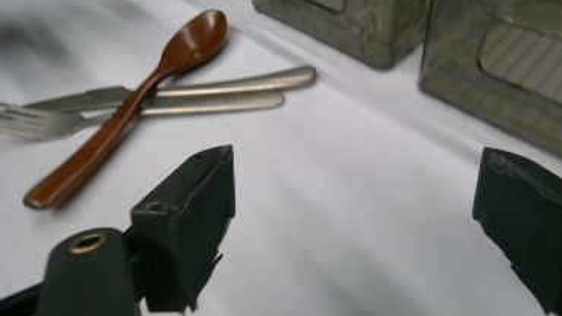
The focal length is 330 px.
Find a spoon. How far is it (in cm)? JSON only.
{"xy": [195, 44], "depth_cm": 24.3}
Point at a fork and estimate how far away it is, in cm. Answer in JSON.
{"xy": [32, 123], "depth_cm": 21.3}
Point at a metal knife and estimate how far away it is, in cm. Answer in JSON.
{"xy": [101, 97], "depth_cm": 22.5}
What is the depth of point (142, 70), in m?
0.250
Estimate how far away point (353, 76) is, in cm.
22.3
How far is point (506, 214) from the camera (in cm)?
8.4
